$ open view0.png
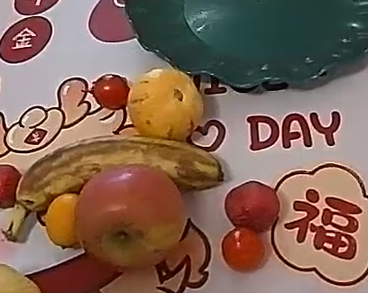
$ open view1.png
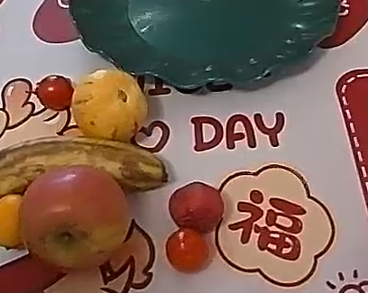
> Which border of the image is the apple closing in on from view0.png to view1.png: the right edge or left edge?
left edge
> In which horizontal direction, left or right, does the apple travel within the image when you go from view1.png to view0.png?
right
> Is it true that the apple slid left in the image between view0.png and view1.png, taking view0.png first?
yes
